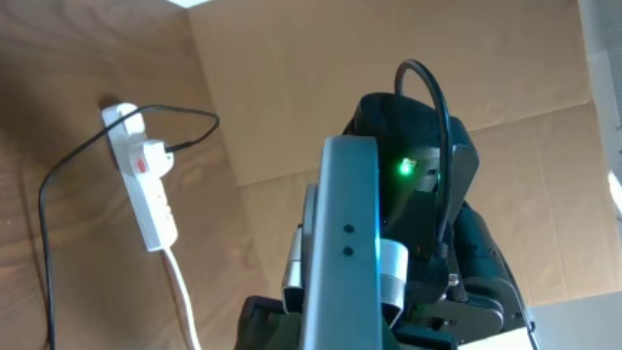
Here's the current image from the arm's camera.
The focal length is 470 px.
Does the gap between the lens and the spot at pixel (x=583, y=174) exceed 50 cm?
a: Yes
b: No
a

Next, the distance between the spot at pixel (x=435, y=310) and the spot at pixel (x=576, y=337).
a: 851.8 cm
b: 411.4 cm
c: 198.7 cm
b

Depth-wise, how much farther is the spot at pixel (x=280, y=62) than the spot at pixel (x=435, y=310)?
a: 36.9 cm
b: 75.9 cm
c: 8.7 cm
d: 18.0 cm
b

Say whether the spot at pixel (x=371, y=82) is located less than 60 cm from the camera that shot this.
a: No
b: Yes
a

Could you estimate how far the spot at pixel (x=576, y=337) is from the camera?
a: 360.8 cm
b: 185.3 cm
a

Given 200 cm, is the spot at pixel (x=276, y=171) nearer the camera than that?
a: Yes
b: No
a

